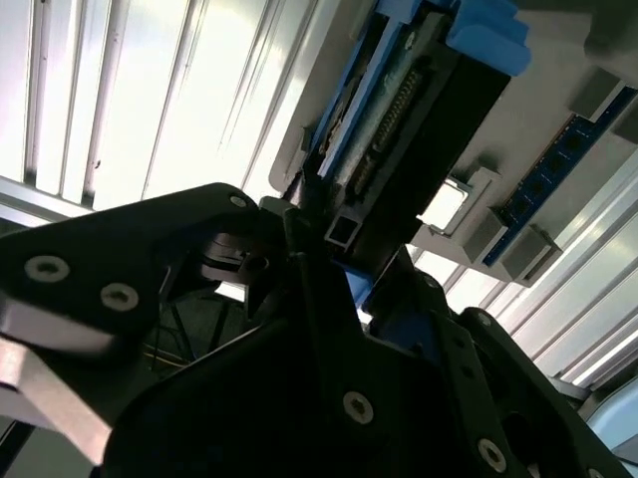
Along the optical axis, point (271, 63) is offset behind point (185, 264) by 13.8 centimeters.
The straight-line distance between point (201, 81) and point (488, 289) is 26.6 centimeters.
Point (424, 352) appears at a camera distance of 9.5 centimeters.
Measured point to point, point (365, 297) and point (424, 352) are 3.2 centimeters apart.
